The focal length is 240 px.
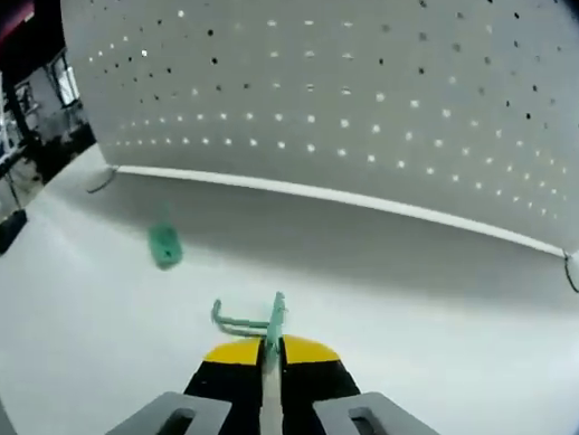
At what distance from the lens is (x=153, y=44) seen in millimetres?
146

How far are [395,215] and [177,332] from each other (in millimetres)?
200

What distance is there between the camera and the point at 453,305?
0.134 meters

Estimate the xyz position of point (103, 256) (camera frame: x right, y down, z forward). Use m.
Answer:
(-0.176, 0.036, 0.172)

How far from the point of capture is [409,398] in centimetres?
9.3

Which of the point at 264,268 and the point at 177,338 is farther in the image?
the point at 264,268

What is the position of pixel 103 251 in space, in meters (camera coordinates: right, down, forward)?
(-0.180, 0.031, 0.177)

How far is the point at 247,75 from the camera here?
159mm

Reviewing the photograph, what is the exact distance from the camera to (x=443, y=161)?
0.158m

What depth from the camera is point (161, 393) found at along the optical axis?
0.315 feet

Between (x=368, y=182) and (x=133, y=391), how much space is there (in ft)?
0.779

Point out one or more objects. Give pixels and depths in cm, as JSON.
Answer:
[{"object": "green hook", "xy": [250, 320], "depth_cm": 13.7}]

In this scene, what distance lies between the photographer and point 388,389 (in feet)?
0.328

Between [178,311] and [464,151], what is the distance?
24.4 cm

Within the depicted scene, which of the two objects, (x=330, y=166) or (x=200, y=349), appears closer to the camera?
(x=200, y=349)

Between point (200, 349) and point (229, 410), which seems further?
point (200, 349)

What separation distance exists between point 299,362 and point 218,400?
0.116 ft

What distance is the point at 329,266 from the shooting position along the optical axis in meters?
0.166
